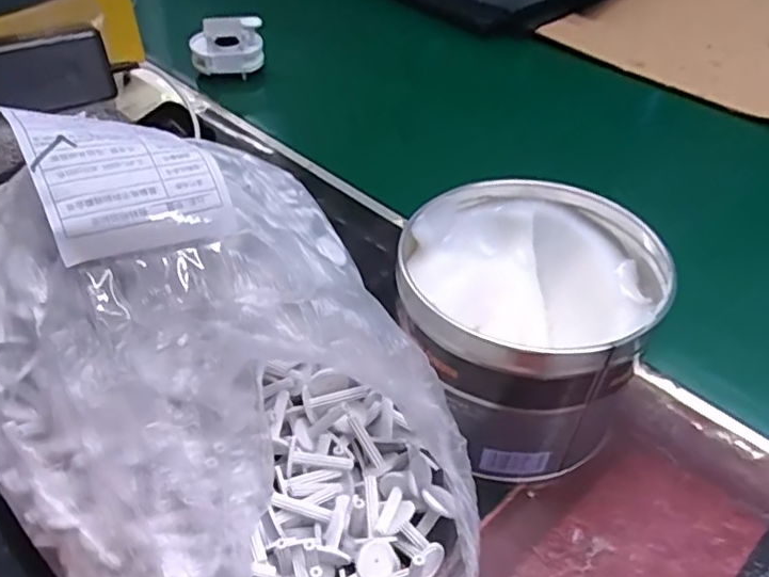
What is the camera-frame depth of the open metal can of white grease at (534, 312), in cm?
34.0
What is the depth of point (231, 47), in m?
0.611
